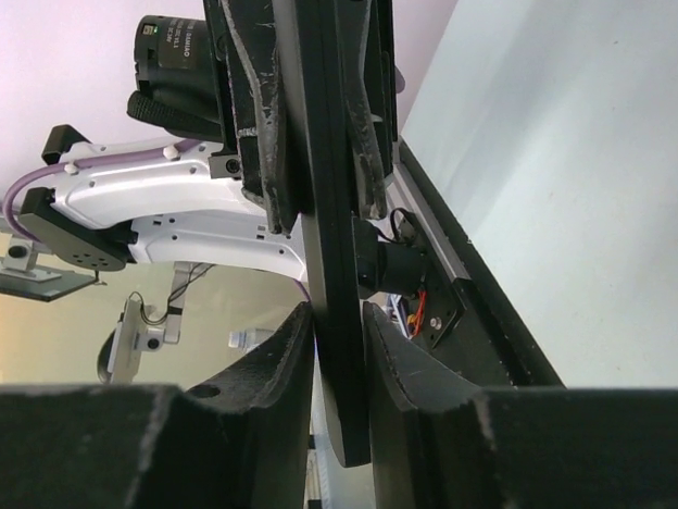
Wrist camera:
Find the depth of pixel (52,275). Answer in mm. 735 millimetres
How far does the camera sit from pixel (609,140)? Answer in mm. 320 millimetres
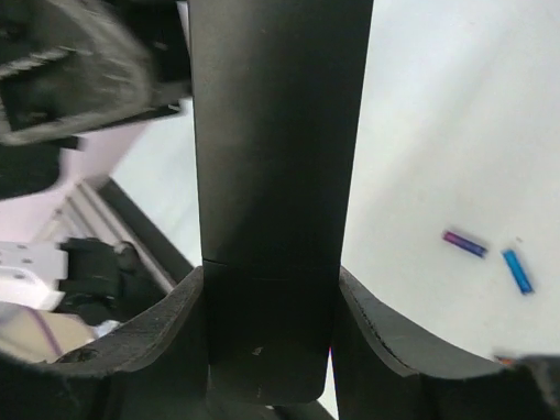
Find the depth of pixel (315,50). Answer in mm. 98 millimetres
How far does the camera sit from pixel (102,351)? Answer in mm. 76 millimetres
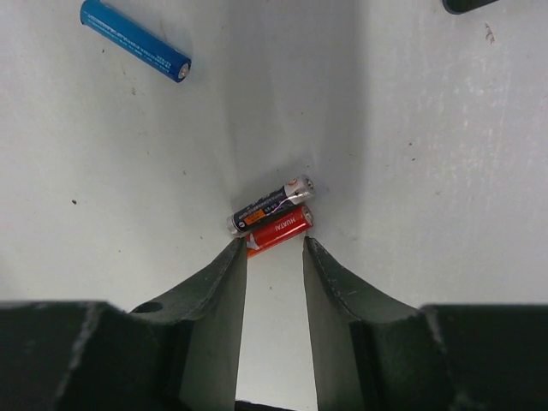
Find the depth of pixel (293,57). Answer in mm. 120 millimetres
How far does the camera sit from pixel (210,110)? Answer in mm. 137 millimetres
